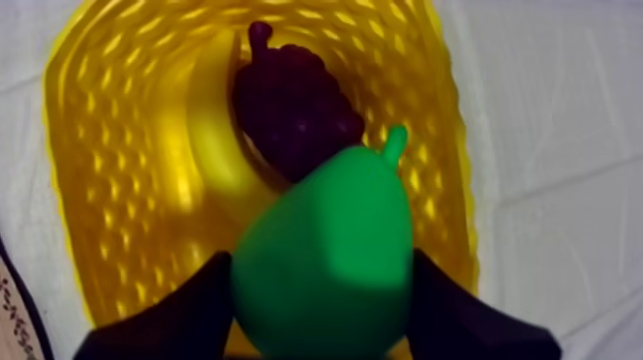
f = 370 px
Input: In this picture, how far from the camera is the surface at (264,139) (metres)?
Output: 0.208
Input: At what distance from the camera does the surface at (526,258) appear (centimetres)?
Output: 28.2
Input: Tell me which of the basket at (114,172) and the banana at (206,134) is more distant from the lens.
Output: banana
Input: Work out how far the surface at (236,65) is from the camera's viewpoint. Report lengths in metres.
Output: 0.211
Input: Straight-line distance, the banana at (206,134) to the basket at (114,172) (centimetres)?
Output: 5.8
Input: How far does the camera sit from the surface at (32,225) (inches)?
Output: 8.6
